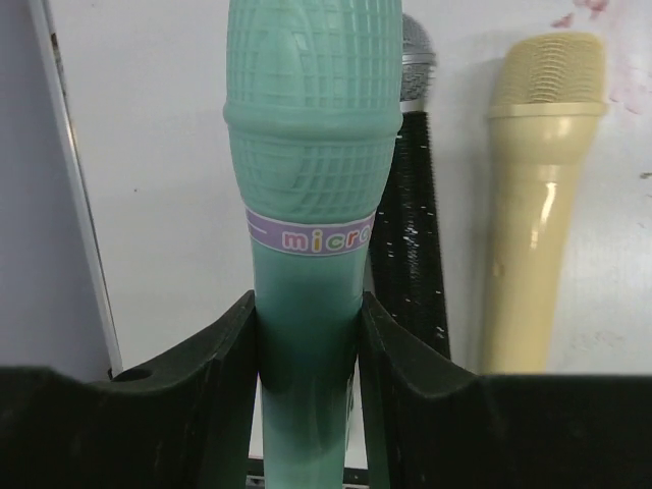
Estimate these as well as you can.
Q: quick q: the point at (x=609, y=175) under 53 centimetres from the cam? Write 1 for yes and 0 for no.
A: 1
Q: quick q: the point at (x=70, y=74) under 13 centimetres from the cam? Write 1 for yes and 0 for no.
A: 0
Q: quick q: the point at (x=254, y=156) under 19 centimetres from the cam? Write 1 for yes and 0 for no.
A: 1
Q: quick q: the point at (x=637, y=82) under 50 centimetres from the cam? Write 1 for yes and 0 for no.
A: 1
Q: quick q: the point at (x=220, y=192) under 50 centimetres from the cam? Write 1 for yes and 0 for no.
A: 1
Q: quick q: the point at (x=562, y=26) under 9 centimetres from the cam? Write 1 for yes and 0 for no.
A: 0
